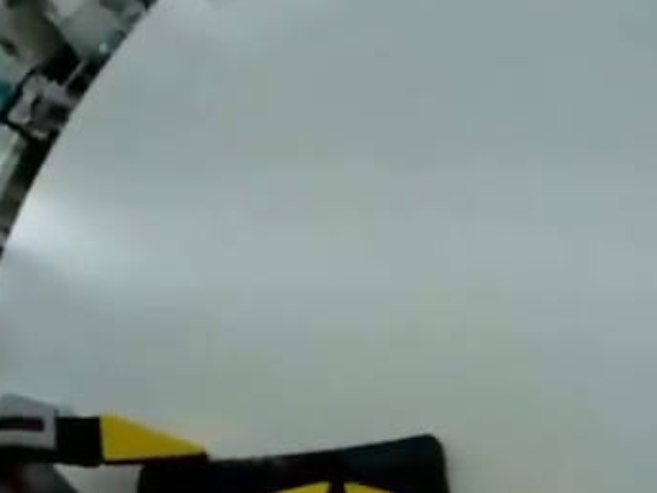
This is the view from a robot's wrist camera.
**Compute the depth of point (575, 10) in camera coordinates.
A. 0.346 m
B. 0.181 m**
B

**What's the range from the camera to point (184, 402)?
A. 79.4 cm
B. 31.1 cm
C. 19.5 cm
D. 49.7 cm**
C

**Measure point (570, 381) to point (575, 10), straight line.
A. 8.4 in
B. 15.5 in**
A

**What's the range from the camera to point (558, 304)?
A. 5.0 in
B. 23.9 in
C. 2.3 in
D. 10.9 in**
A

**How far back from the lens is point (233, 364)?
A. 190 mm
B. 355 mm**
A

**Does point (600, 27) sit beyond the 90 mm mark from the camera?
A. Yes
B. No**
A

